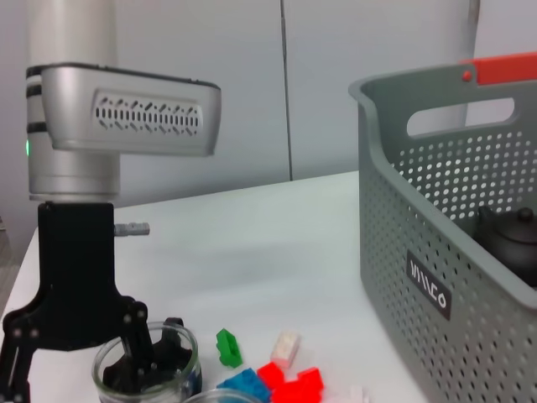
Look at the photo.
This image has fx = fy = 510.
### How much jaw opening does the white block near (286, 348) require in centimetres? Number only.
1.9

### Give me the depth of the white block near (286, 348). Measure in centimetres. Number only.
42.3

